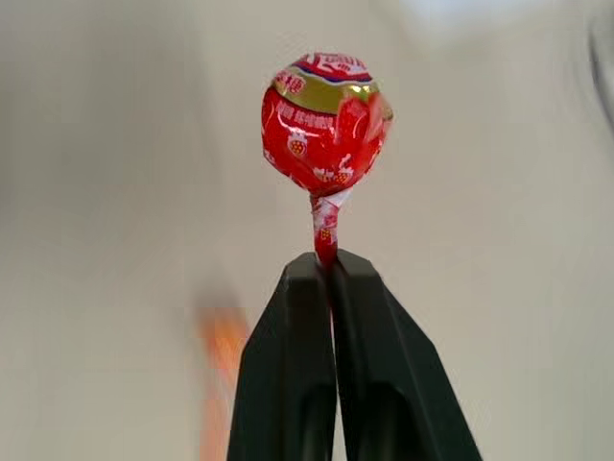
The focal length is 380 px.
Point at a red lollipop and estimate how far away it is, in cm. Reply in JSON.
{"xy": [324, 120], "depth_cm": 7.9}
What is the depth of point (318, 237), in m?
0.092
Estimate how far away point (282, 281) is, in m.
0.078
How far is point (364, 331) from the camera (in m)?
0.065
